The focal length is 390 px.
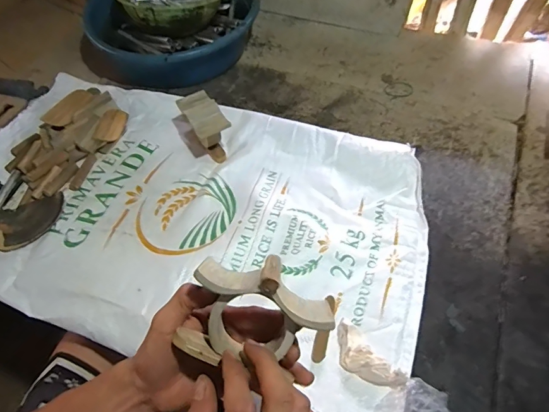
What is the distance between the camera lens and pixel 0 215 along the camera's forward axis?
0.562m

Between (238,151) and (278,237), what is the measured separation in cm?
18.7

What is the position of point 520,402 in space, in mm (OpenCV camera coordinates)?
(258, 207, 439)

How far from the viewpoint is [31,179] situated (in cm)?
59.0

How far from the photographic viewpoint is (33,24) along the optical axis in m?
0.985

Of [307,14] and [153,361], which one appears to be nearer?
[153,361]

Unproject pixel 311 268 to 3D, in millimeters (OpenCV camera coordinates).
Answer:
(47, 82, 519)

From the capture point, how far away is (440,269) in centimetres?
53.0

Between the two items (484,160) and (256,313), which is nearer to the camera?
(256,313)

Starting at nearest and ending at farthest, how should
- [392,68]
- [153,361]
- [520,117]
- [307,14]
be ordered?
[153,361] < [520,117] < [392,68] < [307,14]

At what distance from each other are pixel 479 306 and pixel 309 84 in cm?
49.0

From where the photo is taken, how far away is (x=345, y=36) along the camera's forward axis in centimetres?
86.5

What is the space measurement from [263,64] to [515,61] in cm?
48.6

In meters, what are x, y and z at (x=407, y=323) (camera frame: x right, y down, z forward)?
(0.154, 0.138, 0.476)

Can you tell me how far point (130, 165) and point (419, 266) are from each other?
466 millimetres

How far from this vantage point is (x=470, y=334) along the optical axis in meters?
0.482

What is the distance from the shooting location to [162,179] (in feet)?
2.040

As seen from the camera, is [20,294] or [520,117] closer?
[20,294]

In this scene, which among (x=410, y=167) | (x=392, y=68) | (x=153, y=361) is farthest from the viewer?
(x=392, y=68)

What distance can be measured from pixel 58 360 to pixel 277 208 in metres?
0.367

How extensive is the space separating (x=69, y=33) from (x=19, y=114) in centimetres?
31.7

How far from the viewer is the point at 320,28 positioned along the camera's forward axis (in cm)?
88.9

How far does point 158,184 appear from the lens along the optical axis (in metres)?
0.615
